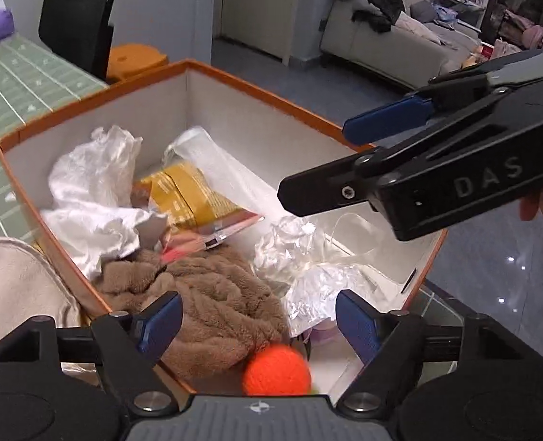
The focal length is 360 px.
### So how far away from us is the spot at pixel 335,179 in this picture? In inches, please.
About 4.8 in

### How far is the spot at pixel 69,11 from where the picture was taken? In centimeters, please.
About 60.7 cm

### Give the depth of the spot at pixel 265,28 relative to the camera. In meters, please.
About 2.399 m

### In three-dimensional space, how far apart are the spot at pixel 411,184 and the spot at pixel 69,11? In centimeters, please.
About 84.6 cm

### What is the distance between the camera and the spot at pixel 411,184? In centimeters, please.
About 9.1 cm

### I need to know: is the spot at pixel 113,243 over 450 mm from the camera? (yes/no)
No

